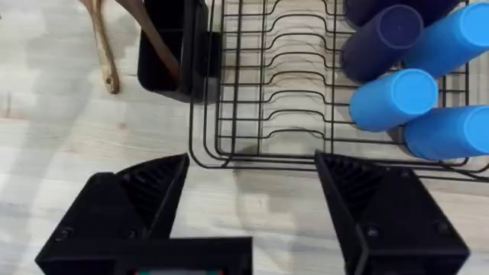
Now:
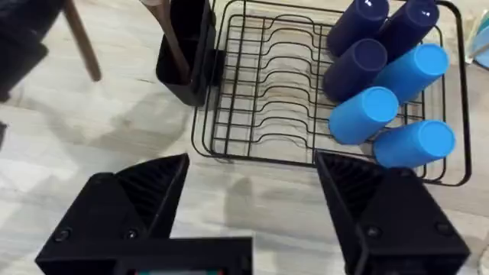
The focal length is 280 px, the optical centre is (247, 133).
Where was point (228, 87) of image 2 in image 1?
[228, 75]
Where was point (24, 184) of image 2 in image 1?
[28, 199]
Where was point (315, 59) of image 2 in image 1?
[331, 30]
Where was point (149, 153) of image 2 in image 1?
[150, 157]
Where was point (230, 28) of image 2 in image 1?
[225, 1]
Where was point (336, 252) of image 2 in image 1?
hidden
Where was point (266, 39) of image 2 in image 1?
[269, 10]
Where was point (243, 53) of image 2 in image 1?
[243, 31]
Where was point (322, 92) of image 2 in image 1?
[340, 70]
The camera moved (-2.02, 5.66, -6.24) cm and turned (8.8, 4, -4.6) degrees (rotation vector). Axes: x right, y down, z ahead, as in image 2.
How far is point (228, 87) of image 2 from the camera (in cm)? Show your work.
In image 1: (228, 75)
Lens distortion: small
Corrected for the turn = (228, 75) rotated by (-8.8, -4, 4.6) degrees = (212, 116)
Parallax in y = 116 - 87 = 29 px
Pixels from centre = 116 - 133 = -17 px
Depth = (focal length × move down - pixels from centre × move ahead) / parallax = (280 × 5.66 - (-17) × (-6.24)) / 29 = (1584.8 - 106.08) / 29 = 1478.72 / 29 = 51.0 cm
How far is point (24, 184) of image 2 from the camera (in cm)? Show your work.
In image 1: (28, 199)
Lens distortion: small
Corrected for the turn = (28, 199) rotated by (-8.8, -4, 4.6) degrees = (-24, 231)
Parallax in x = -24 - 24 = -48 px
Pixels from centre = -24 - 247 = -271 px
Depth = (focal length × move right - pixels from centre × move ahead) / parallax = (280 × (-2.02) - (-271) × (-6.24)) / (-48) = (-565.6 - 1691.04) / (-48) = -2256.64 / (-48) = 47.0 cm
